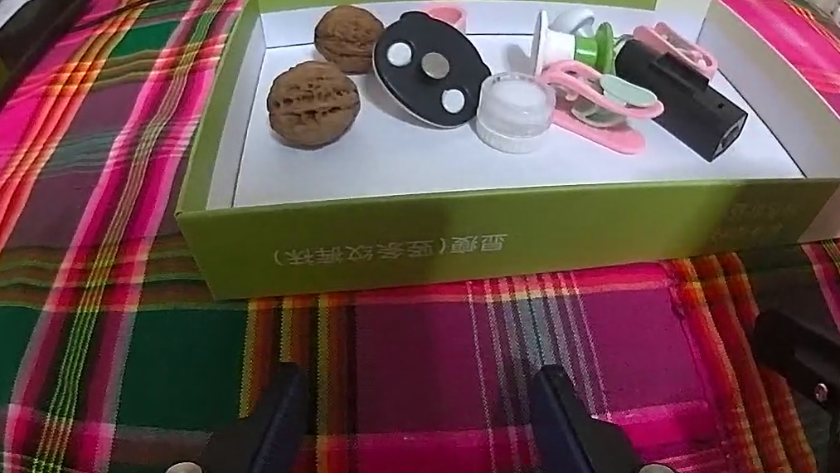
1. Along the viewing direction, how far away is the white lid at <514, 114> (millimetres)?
168 mm
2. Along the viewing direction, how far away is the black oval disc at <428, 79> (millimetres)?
178 mm
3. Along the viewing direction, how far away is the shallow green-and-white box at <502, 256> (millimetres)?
136 mm
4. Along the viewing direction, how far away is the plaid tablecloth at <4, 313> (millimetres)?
132 mm
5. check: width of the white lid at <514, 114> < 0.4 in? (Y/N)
N
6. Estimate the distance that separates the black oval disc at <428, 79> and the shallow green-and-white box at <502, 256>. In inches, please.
3.1 in
